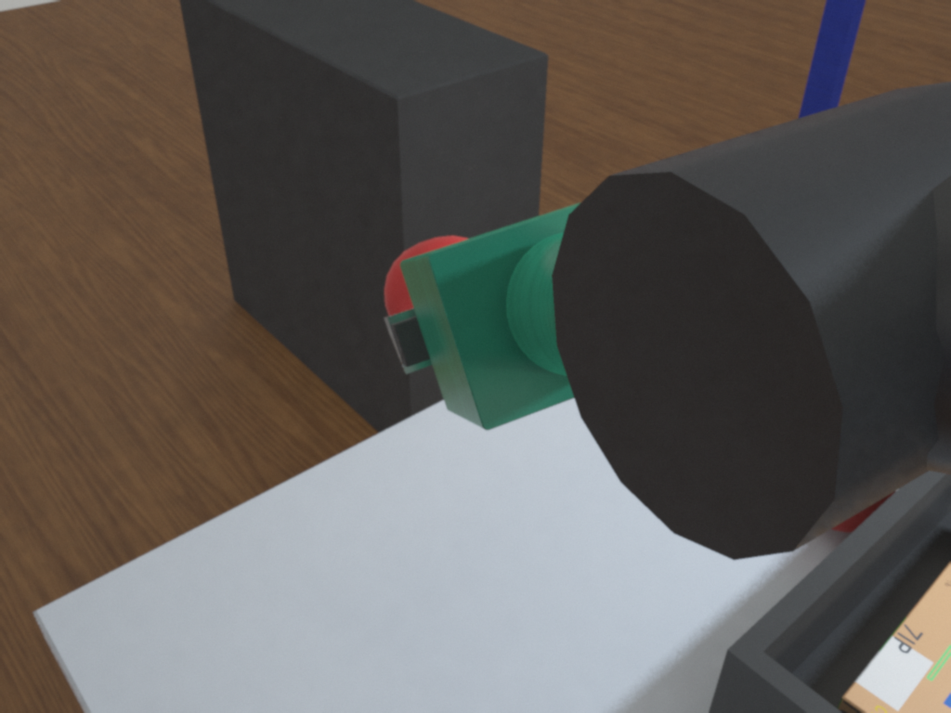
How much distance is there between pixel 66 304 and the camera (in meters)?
2.21

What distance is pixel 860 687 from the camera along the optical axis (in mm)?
456

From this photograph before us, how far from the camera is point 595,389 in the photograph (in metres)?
0.17

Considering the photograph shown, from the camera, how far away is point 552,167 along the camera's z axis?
2.83 meters

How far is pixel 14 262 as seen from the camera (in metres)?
2.36

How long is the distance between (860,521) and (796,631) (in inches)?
5.35

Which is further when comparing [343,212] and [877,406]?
[343,212]

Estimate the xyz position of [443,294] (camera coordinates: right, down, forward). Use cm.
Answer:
(-1.0, -1.9, 27.7)

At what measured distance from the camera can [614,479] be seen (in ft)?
2.16

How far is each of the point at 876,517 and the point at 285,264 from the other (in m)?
1.53

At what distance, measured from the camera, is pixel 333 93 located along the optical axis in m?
1.47

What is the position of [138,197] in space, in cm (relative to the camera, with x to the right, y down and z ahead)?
(-97.6, -46.2, 264.9)

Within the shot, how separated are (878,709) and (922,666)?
0.04 meters

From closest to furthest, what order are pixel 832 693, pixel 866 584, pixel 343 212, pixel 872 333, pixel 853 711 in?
1. pixel 872 333
2. pixel 853 711
3. pixel 832 693
4. pixel 866 584
5. pixel 343 212

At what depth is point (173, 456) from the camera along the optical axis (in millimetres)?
1800

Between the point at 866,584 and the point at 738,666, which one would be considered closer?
the point at 738,666

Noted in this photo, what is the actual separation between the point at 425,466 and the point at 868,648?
0.31 meters

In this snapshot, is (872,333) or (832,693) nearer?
(872,333)

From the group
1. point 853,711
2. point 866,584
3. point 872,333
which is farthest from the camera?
point 866,584

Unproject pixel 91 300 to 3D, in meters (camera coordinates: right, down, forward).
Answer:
(-0.936, -0.137, 2.228)

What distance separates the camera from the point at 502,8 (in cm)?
409.2

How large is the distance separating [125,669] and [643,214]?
49.5 centimetres

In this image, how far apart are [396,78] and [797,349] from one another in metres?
1.34
